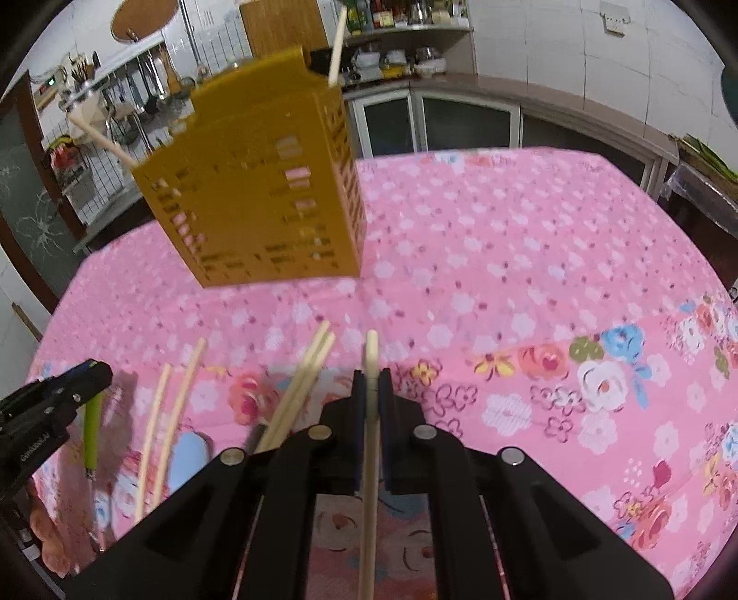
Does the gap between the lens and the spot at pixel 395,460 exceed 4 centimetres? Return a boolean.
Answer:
true
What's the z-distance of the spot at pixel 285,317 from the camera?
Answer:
about 18.8 centimetres
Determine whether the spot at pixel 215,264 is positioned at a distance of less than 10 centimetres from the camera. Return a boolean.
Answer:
false
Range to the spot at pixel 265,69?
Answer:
about 14.9 centimetres
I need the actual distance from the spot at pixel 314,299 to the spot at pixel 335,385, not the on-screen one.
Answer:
about 6.8 centimetres
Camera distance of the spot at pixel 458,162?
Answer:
about 30.7 centimetres
